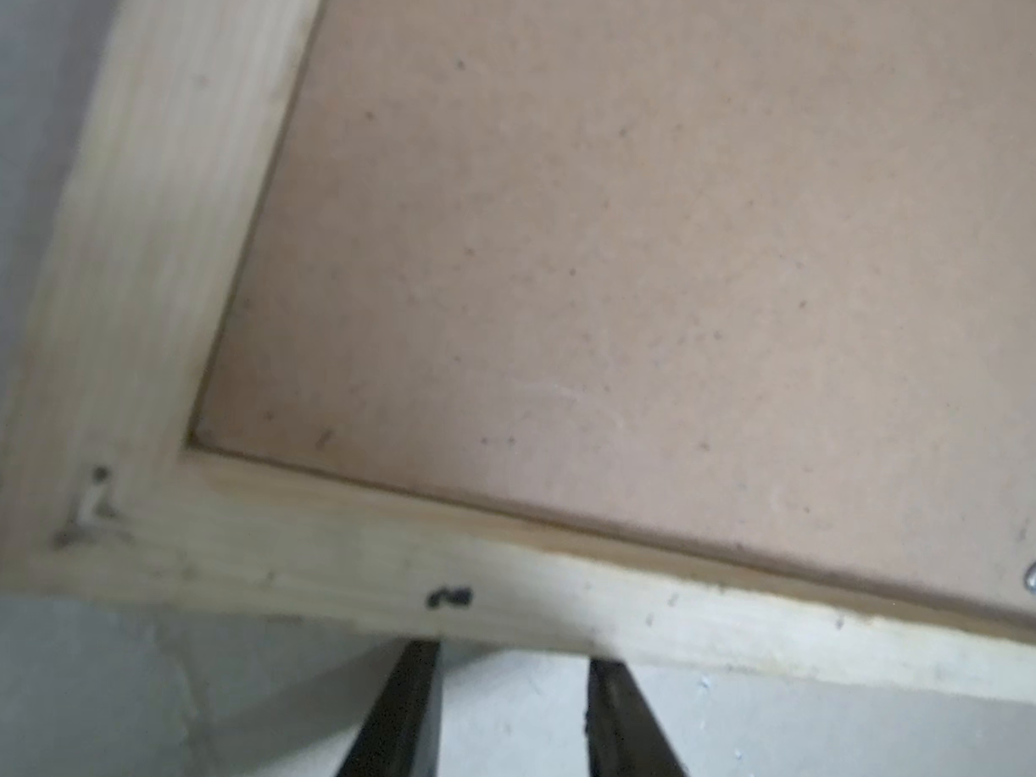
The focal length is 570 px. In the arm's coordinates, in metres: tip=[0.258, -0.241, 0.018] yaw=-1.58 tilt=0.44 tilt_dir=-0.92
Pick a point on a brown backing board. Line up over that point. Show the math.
Brown backing board: at (962, 102)
Going straight down, the gripper lands at: (493, 646)
Gap right in the image ≈ 0.094 m
Gap up in the image ≈ 0.090 m
Image right, in the arm's axes = (cos(yaw), sin(yaw)) = (cos(-1.58), sin(-1.58)) = (-0.009, -1.000)
Image up, in the arm's axes = (-sin(yaw), cos(yaw)) = (1.000, -0.009)
Move = gap right · image right + gap up · image up = 0.094 · (-0.009, -1.000) + 0.090 · (1.000, -0.009) = (0.089, -0.095) m
New position = tip + move = (0.258, -0.241) + (0.089, -0.095) = (0.347, -0.336) m
Distance to move = √(0.089² + (-0.095)²) = 0.130 m
Already lined up (within 0.02 m)? 0.130 ≥ 0.02, so no
